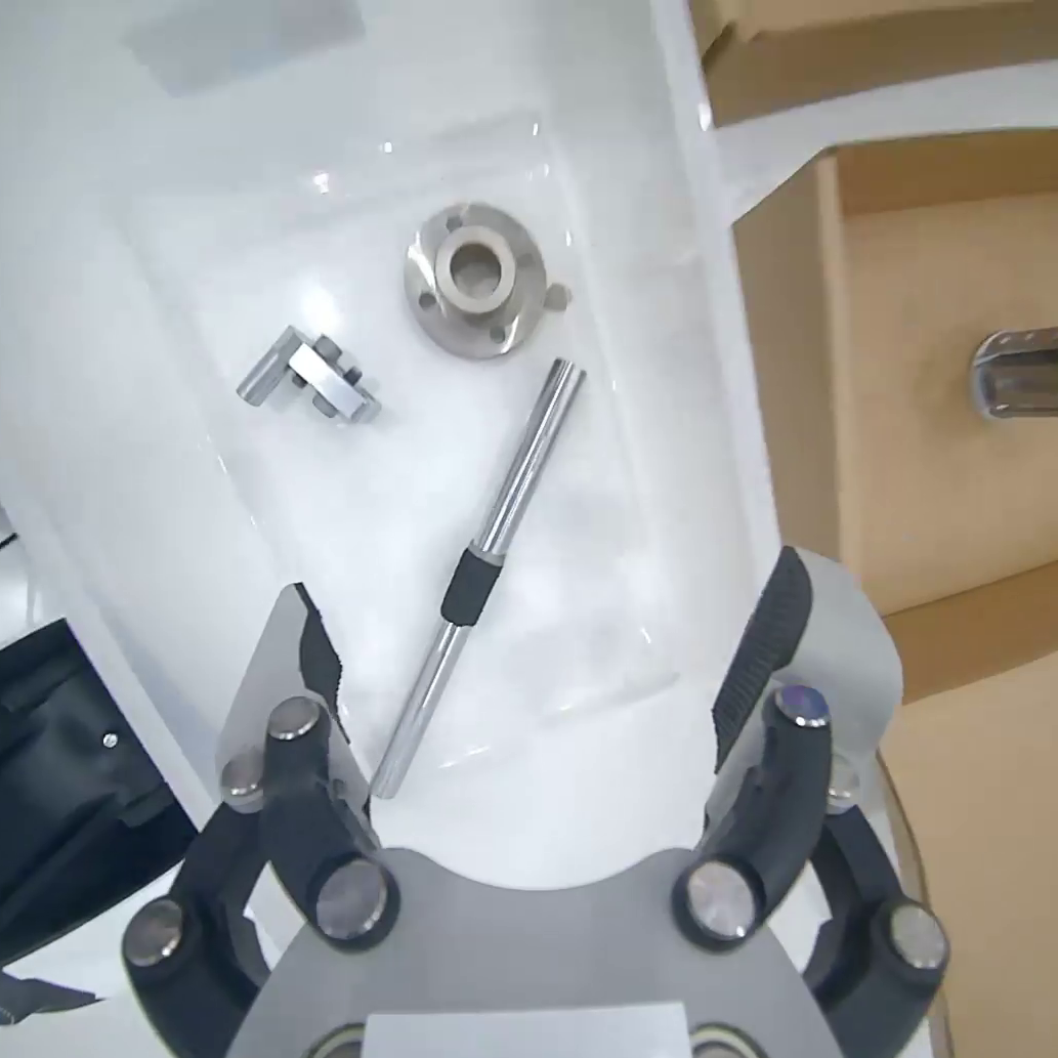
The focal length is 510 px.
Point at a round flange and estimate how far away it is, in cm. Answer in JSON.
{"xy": [476, 276], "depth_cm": 19.7}
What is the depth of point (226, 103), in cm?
17.9
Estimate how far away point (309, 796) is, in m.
0.07
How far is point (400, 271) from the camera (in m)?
0.20
